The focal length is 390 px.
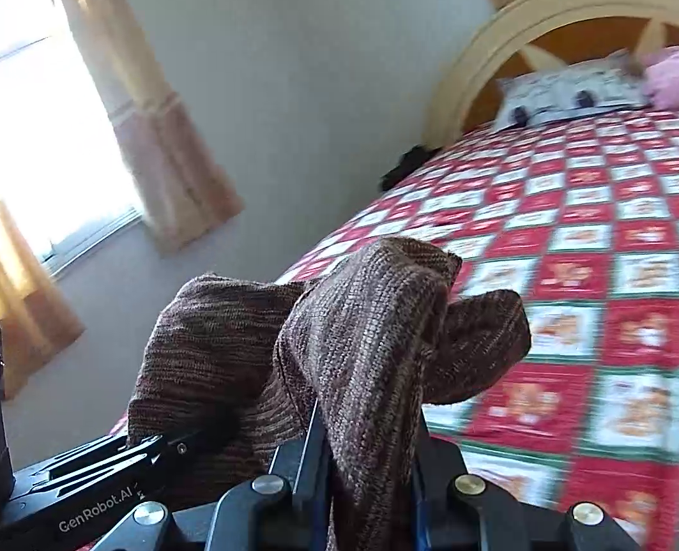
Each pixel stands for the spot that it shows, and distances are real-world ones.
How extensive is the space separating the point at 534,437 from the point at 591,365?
8.8 centimetres

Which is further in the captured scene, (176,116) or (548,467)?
(176,116)

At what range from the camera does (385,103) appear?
6.394 ft

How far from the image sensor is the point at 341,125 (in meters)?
2.121

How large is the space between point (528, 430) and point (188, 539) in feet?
0.895

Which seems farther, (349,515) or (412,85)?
(412,85)

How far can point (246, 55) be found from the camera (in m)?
1.729

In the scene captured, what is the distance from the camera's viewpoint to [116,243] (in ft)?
4.327

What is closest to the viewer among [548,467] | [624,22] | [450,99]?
[548,467]

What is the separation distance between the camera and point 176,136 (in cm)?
139.3

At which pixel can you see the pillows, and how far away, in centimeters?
(571,91), 110.0 centimeters

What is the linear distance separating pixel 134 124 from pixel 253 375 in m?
1.411

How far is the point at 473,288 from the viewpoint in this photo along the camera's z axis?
0.471 meters

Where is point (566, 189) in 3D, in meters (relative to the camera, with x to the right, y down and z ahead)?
(0.410, -0.164, 0.620)

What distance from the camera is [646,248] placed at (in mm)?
364

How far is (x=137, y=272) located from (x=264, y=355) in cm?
138.0

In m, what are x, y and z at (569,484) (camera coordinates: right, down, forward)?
(0.152, 0.137, 0.201)

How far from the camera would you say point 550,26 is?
1.197 metres
